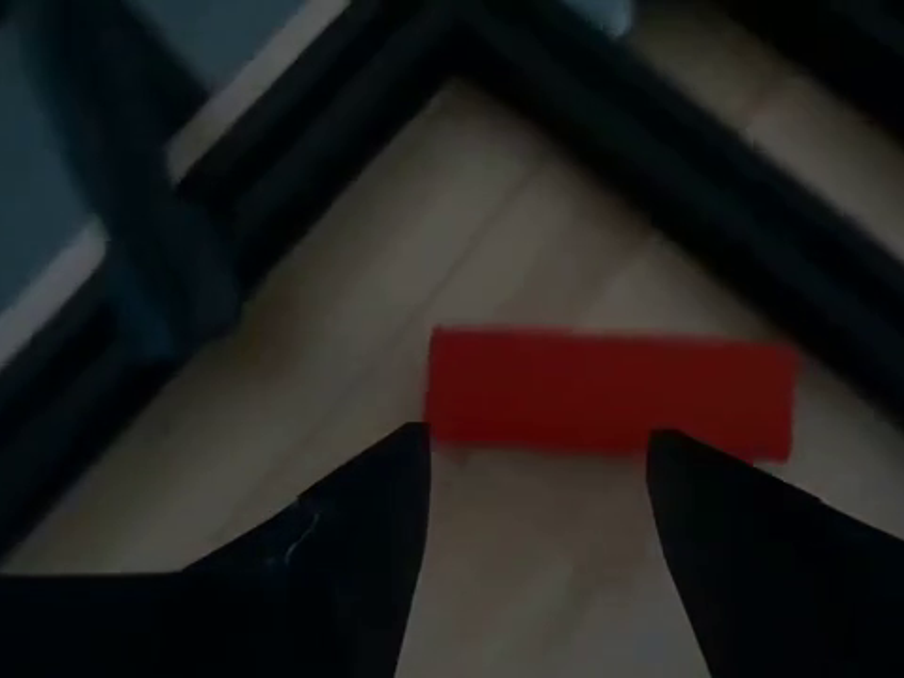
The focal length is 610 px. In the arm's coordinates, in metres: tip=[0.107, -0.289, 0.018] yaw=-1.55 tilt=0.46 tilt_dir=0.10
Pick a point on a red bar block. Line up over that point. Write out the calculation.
Red bar block: at (611, 392)
Spot straight below the gripper: (543, 441)
Gap right in the picture ≈ 0.013 m
Gap up in the picture ≈ 0.010 m
Picture right, in the arm's axes = (cos(yaw), sin(yaw)) = (cos(-1.55), sin(-1.55)) = (0.021, -1.000)
Picture up, in the arm's axes = (-sin(yaw), cos(yaw)) = (1.000, 0.021)
Move = gap right × picture right + gap up × picture up = 0.013 × (0.021, -1.000) + 0.010 × (1.000, 0.021) = (0.010, -0.013) m
Goal = tip + move = (0.107, -0.289) + (0.010, -0.013) = (0.117, -0.302) m
Distance to move = √(0.010² + (-0.013)²) = 0.016 m
Already lined up (within 0.02 m)? 0.016 < 0.02, so yes
